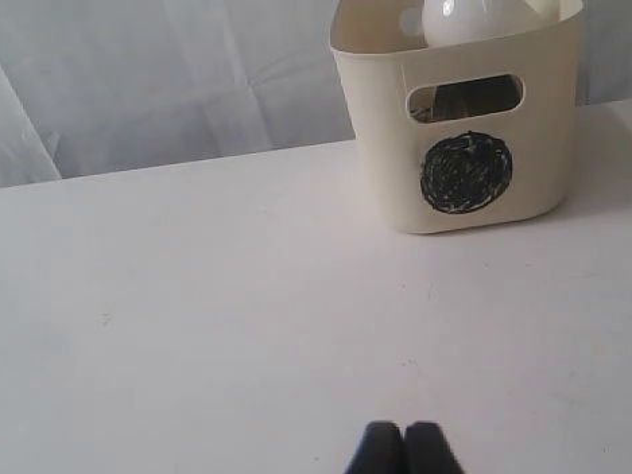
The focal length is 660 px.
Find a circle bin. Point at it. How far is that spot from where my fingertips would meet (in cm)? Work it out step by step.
Where the fingertips would meet: pixel (403, 470), depth ≈ 12.0 cm
Circle bin: pixel (384, 150), depth ≈ 46.6 cm
Ahead = object depth - fingertip depth = 46.6 - 12.0 = 34.6 cm
Right of the fingertips ≈ -0.9 cm
Down from the fingertips ≈ -13.3 cm
Distance = √(ahead² + right² + down²) = √(34.6² + (-0.9)² + (-13.3)²) = 37.1 cm
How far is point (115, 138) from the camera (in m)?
0.78
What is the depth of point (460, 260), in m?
0.48
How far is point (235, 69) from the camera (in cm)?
73.5
